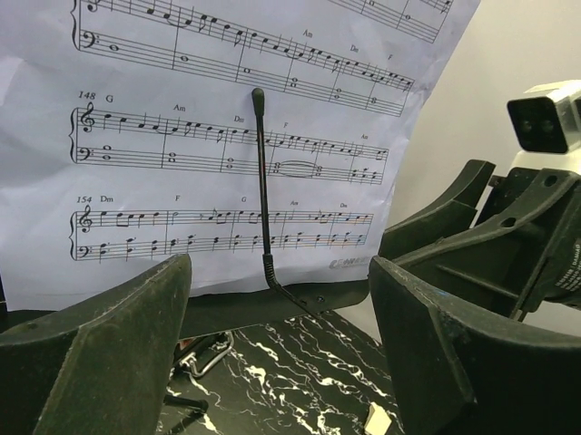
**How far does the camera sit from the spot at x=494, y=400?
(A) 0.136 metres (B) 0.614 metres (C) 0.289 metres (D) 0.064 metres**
D

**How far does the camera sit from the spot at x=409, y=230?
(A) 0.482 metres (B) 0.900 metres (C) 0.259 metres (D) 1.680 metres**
C

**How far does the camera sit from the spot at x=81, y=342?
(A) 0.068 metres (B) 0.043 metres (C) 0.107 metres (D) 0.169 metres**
A

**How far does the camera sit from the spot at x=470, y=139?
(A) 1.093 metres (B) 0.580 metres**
B

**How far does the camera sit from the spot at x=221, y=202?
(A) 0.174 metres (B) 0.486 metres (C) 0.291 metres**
A

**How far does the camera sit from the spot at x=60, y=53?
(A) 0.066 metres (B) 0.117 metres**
B

